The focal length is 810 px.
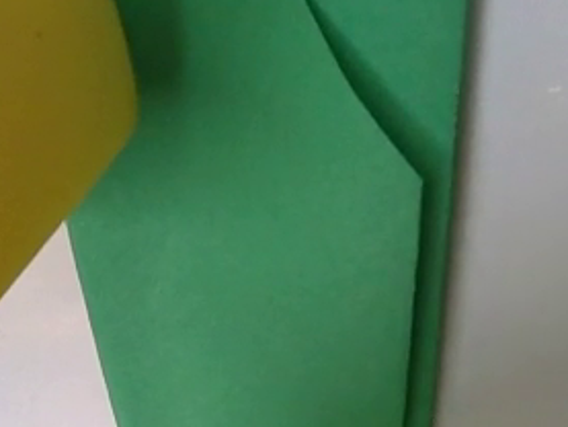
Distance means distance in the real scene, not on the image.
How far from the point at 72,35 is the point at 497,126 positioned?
1.38 inches

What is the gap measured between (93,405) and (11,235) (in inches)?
1.78

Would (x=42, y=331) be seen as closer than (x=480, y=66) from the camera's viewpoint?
No

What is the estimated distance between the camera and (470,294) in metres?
0.068

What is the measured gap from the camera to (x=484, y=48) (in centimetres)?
6.5

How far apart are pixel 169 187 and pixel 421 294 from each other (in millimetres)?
29

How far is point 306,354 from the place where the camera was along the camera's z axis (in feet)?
0.252

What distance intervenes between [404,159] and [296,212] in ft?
0.040

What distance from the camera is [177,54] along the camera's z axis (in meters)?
0.081

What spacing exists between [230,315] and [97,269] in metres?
0.021

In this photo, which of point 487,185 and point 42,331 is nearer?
point 487,185

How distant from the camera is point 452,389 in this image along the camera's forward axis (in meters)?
0.070

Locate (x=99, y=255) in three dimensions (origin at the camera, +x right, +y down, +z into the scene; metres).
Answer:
(-0.022, 0.005, 0.093)

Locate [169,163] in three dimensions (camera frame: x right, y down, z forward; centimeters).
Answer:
(-1.2, -0.5, 8.4)

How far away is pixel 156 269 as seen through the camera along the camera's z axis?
8.8cm

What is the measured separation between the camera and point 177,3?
0.260ft

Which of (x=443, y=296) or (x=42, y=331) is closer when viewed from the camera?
(x=443, y=296)

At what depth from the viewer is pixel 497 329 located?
0.067 meters

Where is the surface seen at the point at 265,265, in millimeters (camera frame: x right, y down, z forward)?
(-2, 5, 79)

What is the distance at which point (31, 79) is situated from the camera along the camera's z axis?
0.065m
